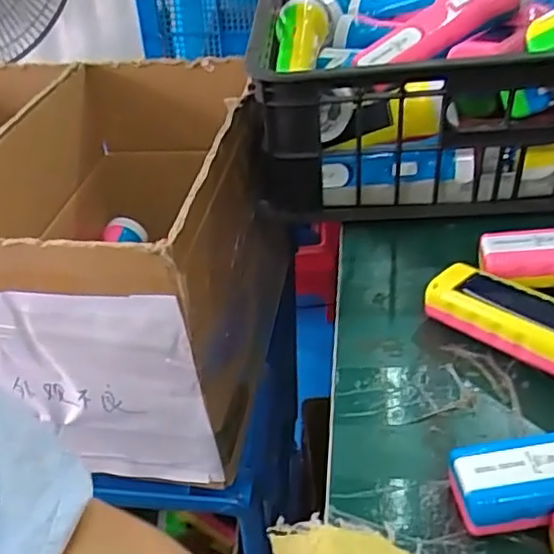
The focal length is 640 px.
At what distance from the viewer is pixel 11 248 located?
434 mm

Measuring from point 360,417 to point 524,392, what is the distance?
0.347 feet

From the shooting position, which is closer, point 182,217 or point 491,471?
point 491,471

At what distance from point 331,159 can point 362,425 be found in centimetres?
24.6

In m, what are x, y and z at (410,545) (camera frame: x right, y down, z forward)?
(0.069, 0.139, 0.328)

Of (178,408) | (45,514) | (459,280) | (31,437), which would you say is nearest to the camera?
(45,514)

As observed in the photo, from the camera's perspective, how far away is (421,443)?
1.257ft

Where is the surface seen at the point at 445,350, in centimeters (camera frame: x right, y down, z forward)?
(11.4, 5.0, 43.9)

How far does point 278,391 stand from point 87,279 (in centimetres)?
56.7

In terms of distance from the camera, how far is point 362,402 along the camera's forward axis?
1.344 feet

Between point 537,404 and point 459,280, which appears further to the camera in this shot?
point 459,280

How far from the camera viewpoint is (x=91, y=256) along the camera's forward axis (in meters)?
0.422

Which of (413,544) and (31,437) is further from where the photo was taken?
(413,544)

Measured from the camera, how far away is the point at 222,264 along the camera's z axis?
1.710 ft

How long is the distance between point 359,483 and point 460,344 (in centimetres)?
13.1

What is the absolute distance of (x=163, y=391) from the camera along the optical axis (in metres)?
0.487

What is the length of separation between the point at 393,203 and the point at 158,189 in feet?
1.149

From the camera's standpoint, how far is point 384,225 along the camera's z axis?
558 mm

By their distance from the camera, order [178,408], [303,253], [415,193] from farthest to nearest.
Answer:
[303,253] → [415,193] → [178,408]

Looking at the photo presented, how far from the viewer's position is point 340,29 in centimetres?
71.9

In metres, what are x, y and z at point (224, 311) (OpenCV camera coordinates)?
(-0.044, 0.029, 0.531)

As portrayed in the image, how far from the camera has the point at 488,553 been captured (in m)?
0.324

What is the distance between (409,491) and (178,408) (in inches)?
8.13
